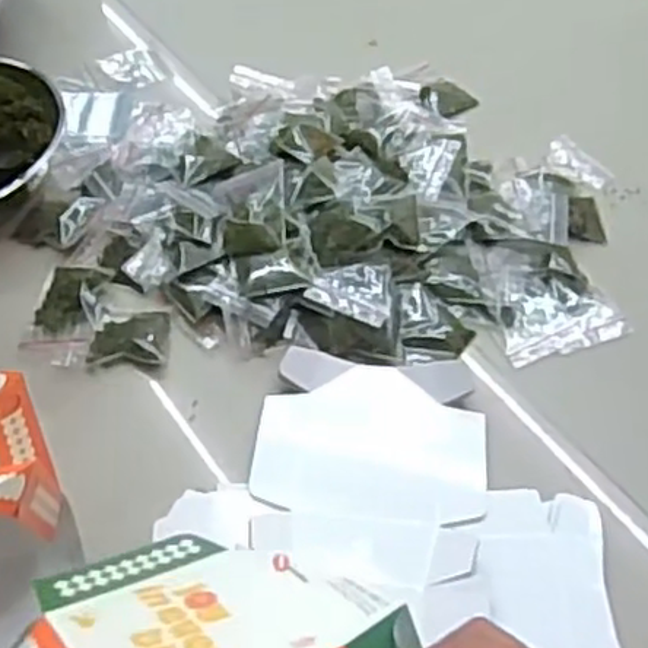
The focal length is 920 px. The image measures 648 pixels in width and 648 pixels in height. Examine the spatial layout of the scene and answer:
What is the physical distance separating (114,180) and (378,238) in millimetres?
270

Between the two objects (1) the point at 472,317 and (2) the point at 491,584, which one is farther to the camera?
(1) the point at 472,317

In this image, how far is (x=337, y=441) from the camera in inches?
29.28

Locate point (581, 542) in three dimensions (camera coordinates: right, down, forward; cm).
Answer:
(18.9, 15.8, 69.1)

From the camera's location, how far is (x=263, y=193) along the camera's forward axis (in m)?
0.828

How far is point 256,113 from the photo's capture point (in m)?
0.903

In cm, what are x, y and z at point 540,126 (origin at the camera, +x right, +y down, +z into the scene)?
(23.2, -21.2, 96.1)

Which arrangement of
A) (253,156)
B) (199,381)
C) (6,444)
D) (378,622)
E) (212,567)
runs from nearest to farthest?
(378,622), (212,567), (6,444), (199,381), (253,156)

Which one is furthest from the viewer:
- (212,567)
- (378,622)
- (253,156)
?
(253,156)

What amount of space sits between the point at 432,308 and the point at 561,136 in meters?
0.273

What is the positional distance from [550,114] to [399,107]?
16.3cm

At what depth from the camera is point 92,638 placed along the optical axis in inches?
18.05

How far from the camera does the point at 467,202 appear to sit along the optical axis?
2.829ft

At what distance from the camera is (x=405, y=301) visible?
2.658 ft

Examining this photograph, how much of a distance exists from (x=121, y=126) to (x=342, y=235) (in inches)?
11.88

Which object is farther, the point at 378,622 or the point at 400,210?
the point at 400,210

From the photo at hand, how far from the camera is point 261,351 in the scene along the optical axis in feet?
2.605

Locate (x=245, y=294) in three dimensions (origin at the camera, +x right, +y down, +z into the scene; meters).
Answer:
(-0.068, -0.027, 0.799)

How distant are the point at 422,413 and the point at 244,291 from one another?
186mm

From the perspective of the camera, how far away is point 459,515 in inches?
27.25

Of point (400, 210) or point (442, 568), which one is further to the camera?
point (400, 210)

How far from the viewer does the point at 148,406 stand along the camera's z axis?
76.5 centimetres

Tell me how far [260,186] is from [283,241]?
2.62 inches
